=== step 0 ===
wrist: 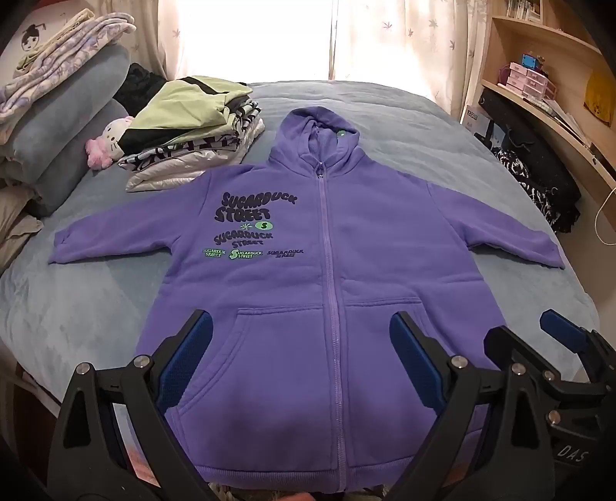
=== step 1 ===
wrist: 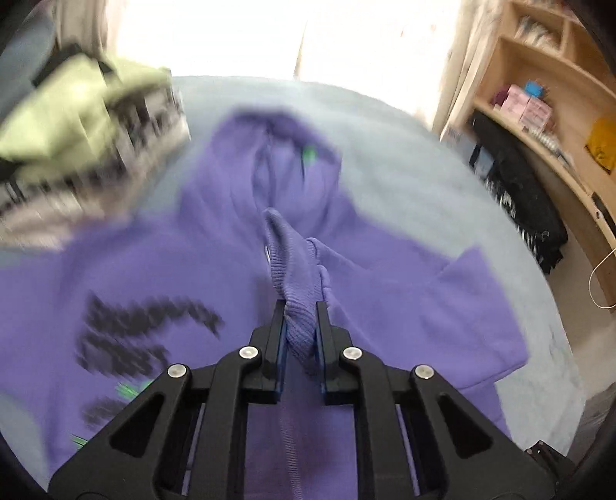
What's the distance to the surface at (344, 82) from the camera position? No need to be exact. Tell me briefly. Close to 1199 mm.
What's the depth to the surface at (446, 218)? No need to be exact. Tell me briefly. It's roughly 406 mm from the lens.
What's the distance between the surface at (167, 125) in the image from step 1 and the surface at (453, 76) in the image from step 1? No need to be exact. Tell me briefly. ~1680 mm
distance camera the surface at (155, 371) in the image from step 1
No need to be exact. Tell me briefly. Approximately 143 mm.
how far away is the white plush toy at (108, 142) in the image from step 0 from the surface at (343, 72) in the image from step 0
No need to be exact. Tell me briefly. Best guess: 1541 mm.
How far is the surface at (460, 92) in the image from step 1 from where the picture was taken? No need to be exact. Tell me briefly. It's 1077 mm away.
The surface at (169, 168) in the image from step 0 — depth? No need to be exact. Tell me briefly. The camera is 449 mm from the surface at (169, 168) in the image from step 0.
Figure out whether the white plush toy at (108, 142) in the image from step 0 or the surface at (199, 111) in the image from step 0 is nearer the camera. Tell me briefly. The surface at (199, 111) in the image from step 0 is nearer the lens.
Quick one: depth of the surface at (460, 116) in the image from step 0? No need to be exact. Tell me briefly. Roughly 1350 mm.
